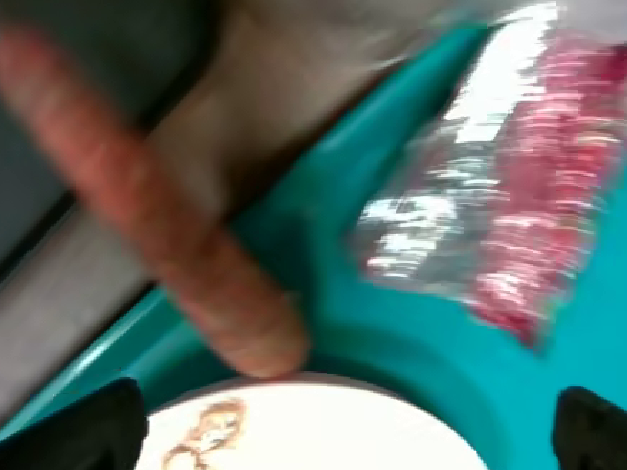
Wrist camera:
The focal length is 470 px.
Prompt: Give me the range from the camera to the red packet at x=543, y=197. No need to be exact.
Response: From the viewpoint of this photo, the red packet at x=543, y=197 is 0.14 m away.

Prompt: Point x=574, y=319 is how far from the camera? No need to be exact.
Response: The camera sees point x=574, y=319 at a depth of 0.19 m.

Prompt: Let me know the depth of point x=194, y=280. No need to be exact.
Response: From the lens, point x=194, y=280 is about 0.13 m away.

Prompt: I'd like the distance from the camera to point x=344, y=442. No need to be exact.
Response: In camera coordinates, point x=344, y=442 has a depth of 0.18 m.

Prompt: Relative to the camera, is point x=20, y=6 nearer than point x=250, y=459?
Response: Yep.

